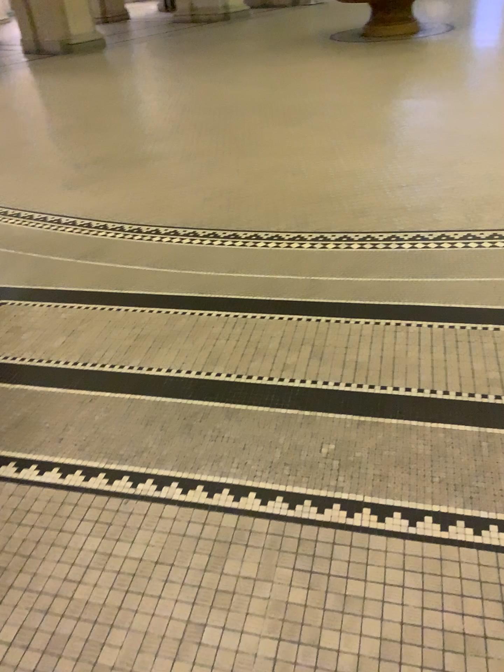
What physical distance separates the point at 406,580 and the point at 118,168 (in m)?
3.85

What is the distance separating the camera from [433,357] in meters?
2.04

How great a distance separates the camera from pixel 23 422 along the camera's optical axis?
197 cm

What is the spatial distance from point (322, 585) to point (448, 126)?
411 cm

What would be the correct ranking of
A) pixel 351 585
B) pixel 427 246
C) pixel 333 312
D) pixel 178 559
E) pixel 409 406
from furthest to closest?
pixel 427 246
pixel 333 312
pixel 409 406
pixel 178 559
pixel 351 585

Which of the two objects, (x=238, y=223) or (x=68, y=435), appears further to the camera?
(x=238, y=223)

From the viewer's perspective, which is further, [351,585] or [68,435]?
[68,435]

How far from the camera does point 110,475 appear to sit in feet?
5.61

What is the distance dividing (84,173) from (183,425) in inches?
123

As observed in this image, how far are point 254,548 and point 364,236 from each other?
1.93m

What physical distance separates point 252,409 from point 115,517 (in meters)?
0.57

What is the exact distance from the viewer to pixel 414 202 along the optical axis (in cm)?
325

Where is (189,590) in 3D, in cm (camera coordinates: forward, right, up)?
(138, -15, -65)

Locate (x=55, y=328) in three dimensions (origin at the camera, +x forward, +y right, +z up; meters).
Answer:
(2.49, -0.88, 0.00)

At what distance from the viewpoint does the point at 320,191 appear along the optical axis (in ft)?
11.6

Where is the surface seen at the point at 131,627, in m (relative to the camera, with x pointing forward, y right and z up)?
(1.31, -0.28, -0.70)

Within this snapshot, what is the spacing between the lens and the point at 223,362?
2152 millimetres

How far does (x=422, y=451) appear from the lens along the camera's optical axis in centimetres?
167

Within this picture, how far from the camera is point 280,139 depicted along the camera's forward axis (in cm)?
462

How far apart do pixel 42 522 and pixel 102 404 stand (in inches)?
20.1

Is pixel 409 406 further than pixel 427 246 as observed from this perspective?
No

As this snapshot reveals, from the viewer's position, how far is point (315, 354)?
2133mm

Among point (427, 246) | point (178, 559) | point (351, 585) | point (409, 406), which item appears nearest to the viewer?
point (351, 585)
